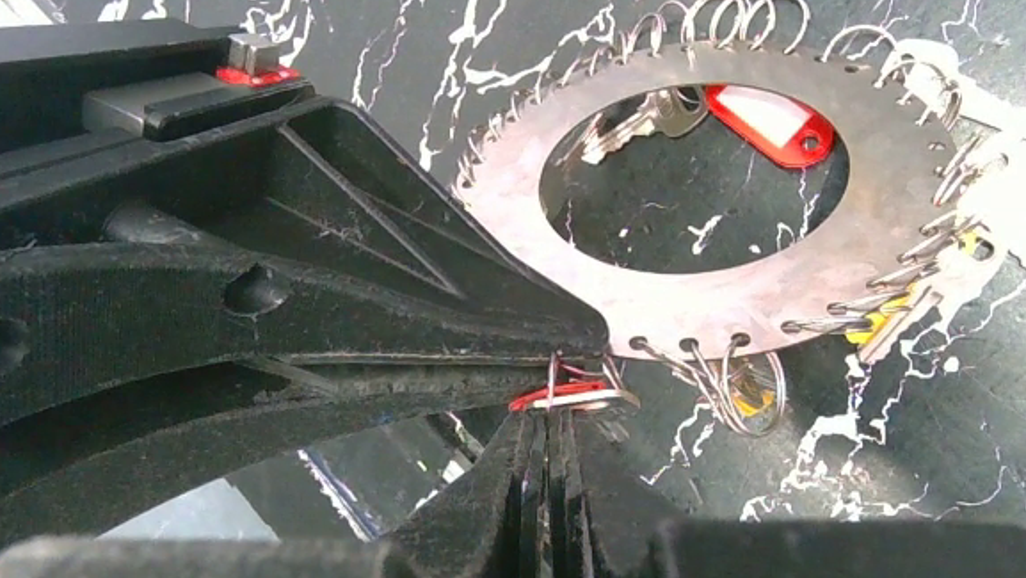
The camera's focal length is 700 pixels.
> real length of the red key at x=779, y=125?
Along its longest axis, the red key at x=779, y=125 measures 4.0 centimetres.
